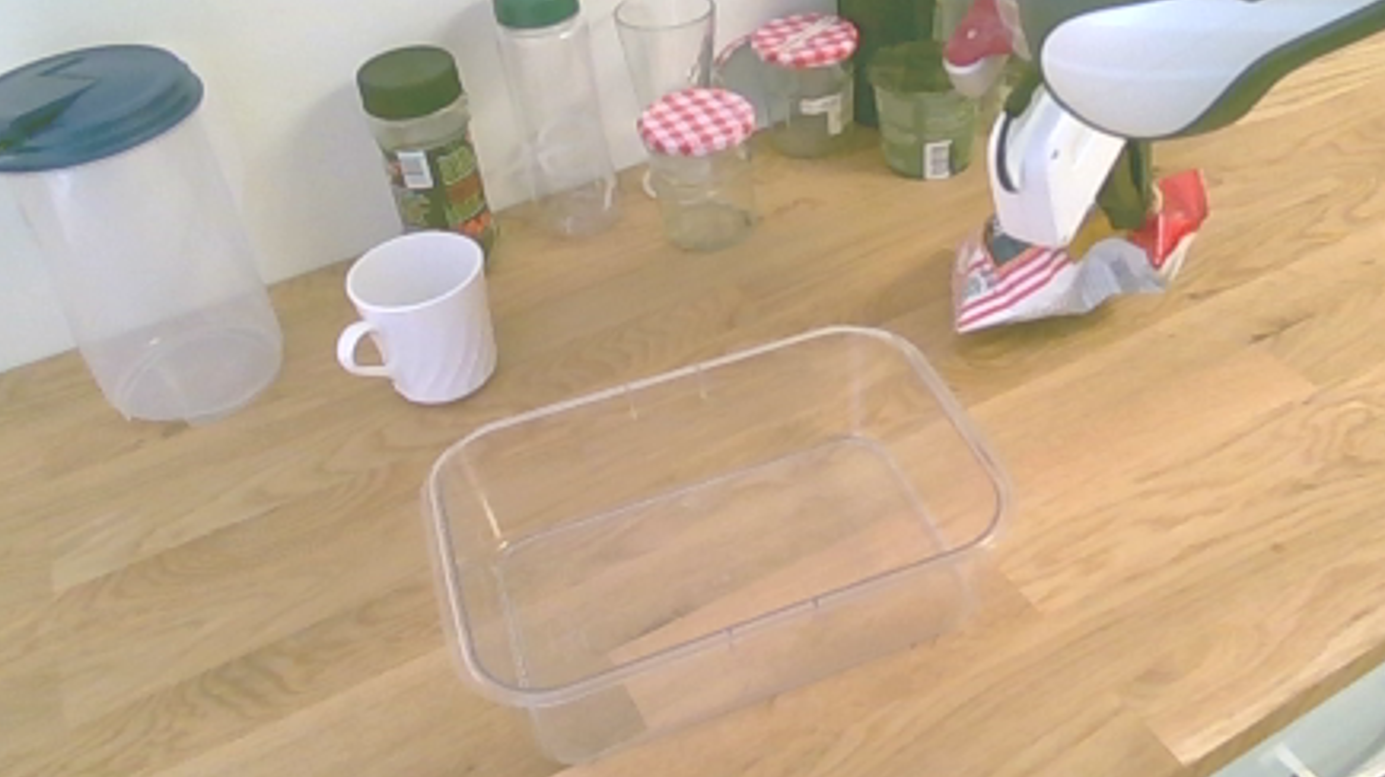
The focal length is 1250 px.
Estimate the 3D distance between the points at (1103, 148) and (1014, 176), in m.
0.070
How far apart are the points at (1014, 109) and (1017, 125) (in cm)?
0.8
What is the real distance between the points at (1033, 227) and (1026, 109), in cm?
6.8
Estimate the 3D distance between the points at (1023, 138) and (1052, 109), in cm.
2.0
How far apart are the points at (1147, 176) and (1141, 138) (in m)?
0.260
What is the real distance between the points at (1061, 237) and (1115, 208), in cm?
12.0
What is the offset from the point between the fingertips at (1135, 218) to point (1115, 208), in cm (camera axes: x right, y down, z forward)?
-1.7, -0.4, -2.1
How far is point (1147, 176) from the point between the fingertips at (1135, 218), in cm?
3.9
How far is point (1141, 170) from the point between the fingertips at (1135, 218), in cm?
5.0
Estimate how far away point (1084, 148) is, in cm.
63.3
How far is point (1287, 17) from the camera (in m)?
0.414
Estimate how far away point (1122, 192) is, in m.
0.721
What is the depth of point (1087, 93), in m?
0.474
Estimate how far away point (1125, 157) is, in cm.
69.8
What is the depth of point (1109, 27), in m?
0.448
